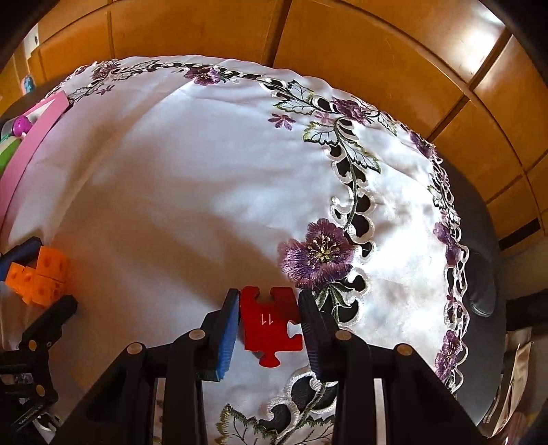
From this vantage point, how far off is the surface at (276, 297)?
Answer: 115 mm
What is the distance between the camera and the surface at (139, 148)?
Answer: 149 mm
How far does the surface at (119, 202) lie from the point of view of this shot?
Answer: 128 mm
